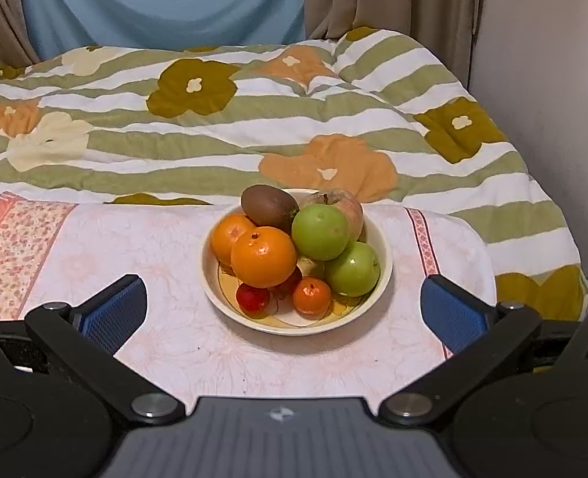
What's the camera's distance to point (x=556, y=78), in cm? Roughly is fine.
93 cm

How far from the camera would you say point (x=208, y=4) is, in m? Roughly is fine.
1.42 m

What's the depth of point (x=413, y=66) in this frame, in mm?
1097 mm

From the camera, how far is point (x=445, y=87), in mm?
1056 mm

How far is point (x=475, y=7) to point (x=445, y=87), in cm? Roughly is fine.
49 cm

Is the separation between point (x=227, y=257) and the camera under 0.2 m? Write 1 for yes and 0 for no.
0

